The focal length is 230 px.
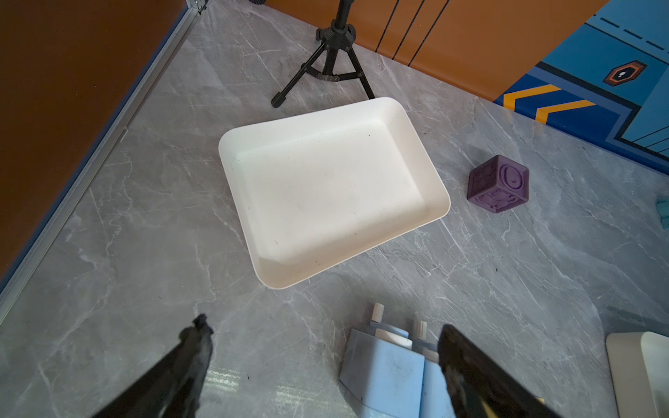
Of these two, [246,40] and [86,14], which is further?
[246,40]

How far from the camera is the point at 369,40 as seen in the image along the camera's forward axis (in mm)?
466

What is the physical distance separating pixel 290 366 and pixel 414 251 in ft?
0.686

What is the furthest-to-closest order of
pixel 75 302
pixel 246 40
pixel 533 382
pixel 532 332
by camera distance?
pixel 246 40
pixel 532 332
pixel 533 382
pixel 75 302

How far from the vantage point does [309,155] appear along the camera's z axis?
343 mm

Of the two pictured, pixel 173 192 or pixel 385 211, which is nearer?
pixel 173 192

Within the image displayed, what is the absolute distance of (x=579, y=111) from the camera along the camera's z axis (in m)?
0.486

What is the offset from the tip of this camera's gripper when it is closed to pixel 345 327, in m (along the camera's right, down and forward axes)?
(0.020, 0.087, 0.187)

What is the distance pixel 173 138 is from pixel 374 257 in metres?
0.306

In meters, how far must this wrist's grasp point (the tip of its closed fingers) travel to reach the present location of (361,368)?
0.156

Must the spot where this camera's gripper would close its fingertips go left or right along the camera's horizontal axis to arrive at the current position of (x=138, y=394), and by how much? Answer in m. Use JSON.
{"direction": "left", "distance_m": 0.049}

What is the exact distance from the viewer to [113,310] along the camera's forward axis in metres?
0.239

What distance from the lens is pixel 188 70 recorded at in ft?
1.134

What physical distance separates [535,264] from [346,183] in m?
0.329

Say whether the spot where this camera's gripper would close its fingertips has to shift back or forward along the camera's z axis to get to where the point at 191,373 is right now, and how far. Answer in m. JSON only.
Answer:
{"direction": "back", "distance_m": 0.017}

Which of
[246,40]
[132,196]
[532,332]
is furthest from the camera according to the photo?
[246,40]

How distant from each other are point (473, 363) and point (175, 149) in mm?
356

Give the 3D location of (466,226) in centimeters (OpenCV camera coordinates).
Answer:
(21.8, 3.0, 36.8)

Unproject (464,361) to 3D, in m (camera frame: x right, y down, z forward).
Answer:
(0.048, 0.051, 0.082)

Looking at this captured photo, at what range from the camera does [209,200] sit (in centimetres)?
29.4

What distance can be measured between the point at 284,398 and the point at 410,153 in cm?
33.9

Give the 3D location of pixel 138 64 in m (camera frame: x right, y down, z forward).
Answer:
(-0.298, -0.208, 0.367)

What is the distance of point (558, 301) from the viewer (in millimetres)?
362

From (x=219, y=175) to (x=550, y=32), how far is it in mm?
571

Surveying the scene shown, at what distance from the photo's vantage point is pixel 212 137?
0.321m

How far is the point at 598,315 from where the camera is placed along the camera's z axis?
0.372m

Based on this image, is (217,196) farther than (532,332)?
No
